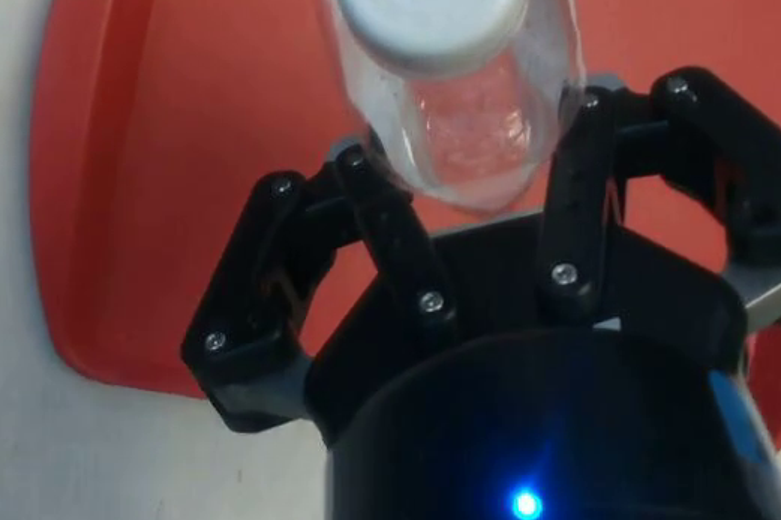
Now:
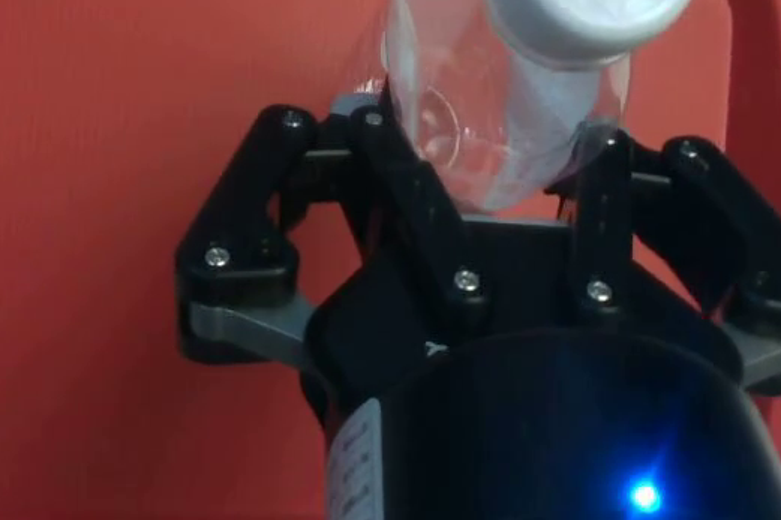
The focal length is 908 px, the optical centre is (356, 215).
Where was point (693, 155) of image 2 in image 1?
moved
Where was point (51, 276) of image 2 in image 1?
[224, 179]
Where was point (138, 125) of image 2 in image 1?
[308, 58]
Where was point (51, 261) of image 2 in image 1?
[225, 167]
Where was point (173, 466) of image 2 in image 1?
[308, 350]
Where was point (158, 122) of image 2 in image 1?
[324, 57]
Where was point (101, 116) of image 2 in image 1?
[278, 46]
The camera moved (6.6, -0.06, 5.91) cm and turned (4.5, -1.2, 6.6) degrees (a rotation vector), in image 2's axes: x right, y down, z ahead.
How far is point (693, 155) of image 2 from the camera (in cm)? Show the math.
In image 1: it moved, so can't triangulate
Depth ≈ 19.3 cm
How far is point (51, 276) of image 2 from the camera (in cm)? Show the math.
In image 1: (224, 179)
Lens distortion: small
Corrected for the turn = (224, 179) rotated by (-4.5, 1.2, -6.6) degrees = (244, 264)
Shift in x = 244 - 51 = 193 px
Pixels from centre = 244 - 356 = -112 px
Depth = (focal length × move right - pixels from centre × move ahead) / shift = (908 × 6.6 - (-112) × 5.91) / 193 = (5992.8 - (-661.92)) / 193 = 6654.72 / 193 = 34.5 cm
